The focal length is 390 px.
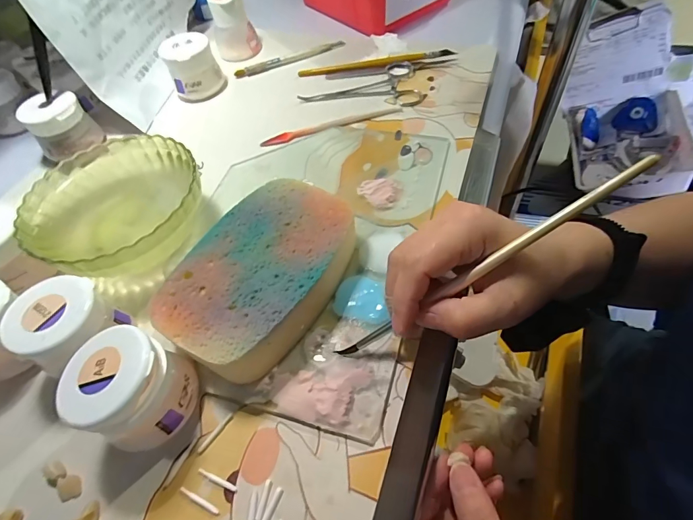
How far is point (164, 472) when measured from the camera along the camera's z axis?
0.708 ft

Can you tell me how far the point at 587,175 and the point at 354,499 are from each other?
0.66m

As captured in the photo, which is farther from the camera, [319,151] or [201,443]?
[319,151]

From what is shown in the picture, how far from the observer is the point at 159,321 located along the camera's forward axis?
0.23m

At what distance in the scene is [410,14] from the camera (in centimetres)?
47.7

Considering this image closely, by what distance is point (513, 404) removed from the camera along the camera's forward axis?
396mm

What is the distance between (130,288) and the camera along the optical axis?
0.955 ft

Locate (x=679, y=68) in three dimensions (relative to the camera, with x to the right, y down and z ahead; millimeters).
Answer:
(519, -298, 601)

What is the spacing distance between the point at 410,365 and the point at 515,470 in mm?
226

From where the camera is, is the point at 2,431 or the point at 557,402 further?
the point at 557,402

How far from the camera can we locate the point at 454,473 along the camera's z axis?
8.67 inches

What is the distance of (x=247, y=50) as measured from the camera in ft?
1.54

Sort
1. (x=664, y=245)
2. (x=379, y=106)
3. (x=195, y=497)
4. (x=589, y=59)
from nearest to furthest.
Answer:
(x=195, y=497)
(x=664, y=245)
(x=379, y=106)
(x=589, y=59)

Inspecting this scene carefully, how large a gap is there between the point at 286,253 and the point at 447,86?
0.893 ft

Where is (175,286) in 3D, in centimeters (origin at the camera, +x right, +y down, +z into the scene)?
(-10.5, 1.6, 24.3)

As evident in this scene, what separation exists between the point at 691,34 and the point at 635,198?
401mm

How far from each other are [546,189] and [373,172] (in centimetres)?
50.9

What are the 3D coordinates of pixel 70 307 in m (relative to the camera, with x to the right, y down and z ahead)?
(-0.157, 0.027, 0.227)

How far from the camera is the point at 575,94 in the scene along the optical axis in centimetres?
65.4

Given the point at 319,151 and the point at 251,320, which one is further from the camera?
the point at 319,151

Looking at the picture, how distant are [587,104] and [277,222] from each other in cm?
65.5

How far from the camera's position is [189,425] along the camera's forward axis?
22.9cm

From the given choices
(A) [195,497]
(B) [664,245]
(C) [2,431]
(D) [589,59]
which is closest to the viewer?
(A) [195,497]
